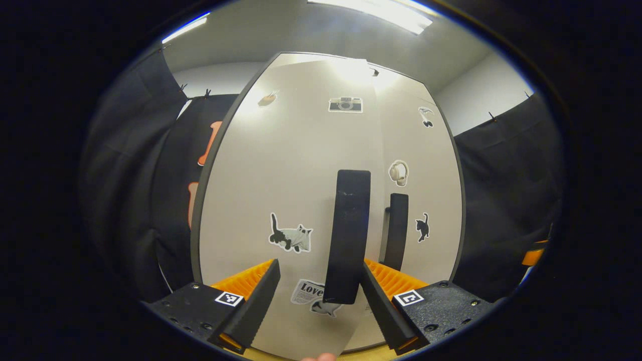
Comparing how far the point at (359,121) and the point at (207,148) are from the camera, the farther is the point at (207,148).
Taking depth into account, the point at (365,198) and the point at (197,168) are seventy-six centimetres apart.
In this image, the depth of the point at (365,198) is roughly fifteen centimetres.
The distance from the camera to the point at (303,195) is twenty-one centimetres.
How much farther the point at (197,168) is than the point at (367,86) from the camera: twenty-eight centimetres.
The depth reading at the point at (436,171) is twenty-six centimetres.
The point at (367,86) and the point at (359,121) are fifteen centimetres apart.
